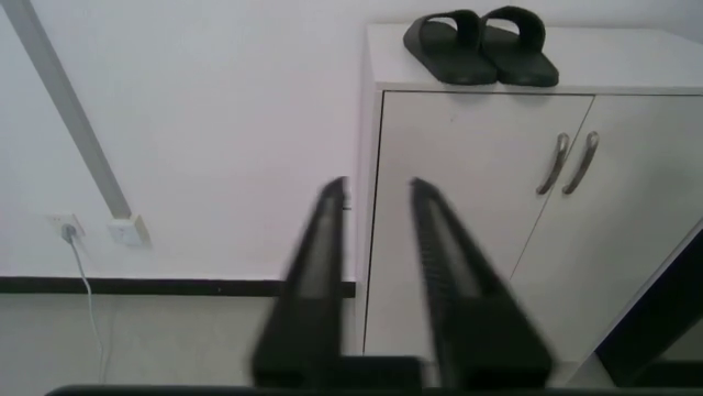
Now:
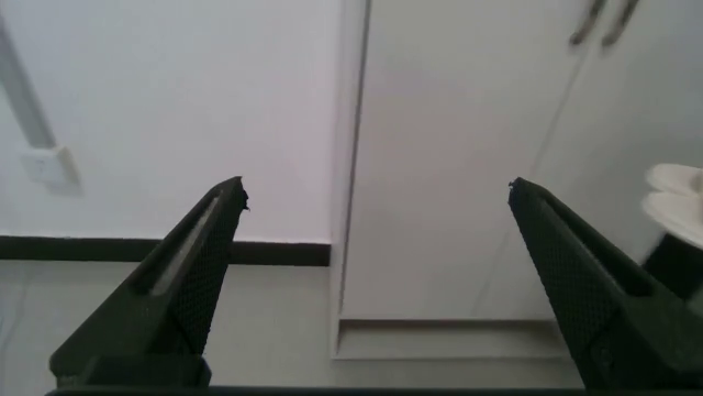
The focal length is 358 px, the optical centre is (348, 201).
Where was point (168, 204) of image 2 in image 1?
[220, 253]
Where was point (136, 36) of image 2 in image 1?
[194, 139]
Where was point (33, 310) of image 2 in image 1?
[123, 338]
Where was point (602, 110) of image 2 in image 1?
[567, 229]
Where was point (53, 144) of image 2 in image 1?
[130, 215]
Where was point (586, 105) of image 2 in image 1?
[553, 226]
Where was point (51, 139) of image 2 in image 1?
[128, 212]
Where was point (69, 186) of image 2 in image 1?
[142, 243]
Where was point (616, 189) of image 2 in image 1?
[583, 275]
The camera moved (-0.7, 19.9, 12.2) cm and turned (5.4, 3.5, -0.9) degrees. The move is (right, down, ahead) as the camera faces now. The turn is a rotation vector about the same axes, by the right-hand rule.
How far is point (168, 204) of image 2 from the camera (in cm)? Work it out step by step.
Same point in image 1: (220, 253)
Lens distortion: small
Corrected for the turn = (220, 253) rotated by (-5.4, -3.5, 0.9) degrees = (191, 287)
Parallax in y = 287 − 204 = 83 px
Pixels from centre = 287 − 201 = 86 px
Depth = (focal length × move down − pixels from centre × move ahead) ÷ parallax = (358 × 19.9 − 86 × 12.2) ÷ 83 = (7124.2 − 1049.2) ÷ 83 = 6075 ÷ 83 = 73.2 cm
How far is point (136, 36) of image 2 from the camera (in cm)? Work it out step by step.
Same point in image 1: (194, 139)
Lens distortion: small
Corrected for the turn = (194, 139) rotated by (-5.4, -3.5, 0.9) degrees = (170, 169)
Parallax in y = 169 − 36 = 133 px
Pixels from centre = 169 − 201 = -32 px
Depth = (focal length × move down − pixels from centre × move ahead) ÷ parallax = (358 × 19.9 − (-32) × 12.2) ÷ 133 = (7124.2 − (-390.4)) ÷ 133 = 7514.6 ÷ 133 = 56.5 cm
